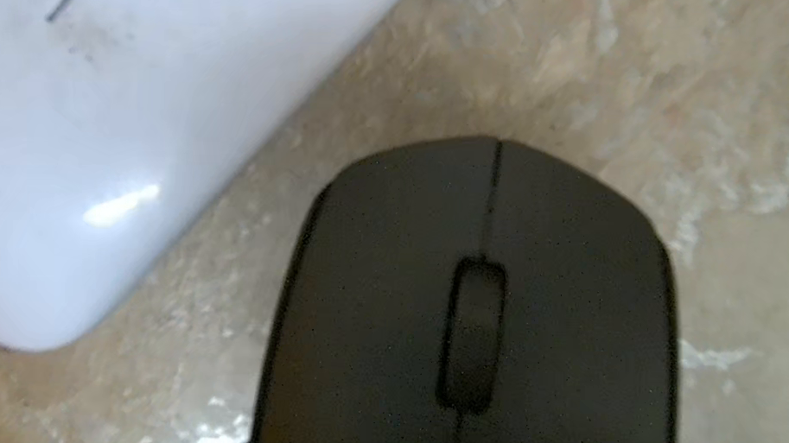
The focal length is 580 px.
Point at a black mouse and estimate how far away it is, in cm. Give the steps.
Pixel: (467, 422)
Edge pixels: (257, 401), (675, 420)
Apparent span = sqrt((675 - 257)^2 + (420 - 401)^2) = 418 px
True span ≈ 5.8 cm
Depth = focal length * true span / apparent span = 580 * 5.8 / 418 = 8.0 cm
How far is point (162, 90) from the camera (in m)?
0.08
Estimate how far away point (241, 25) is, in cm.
7.7
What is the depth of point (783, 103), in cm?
10.1
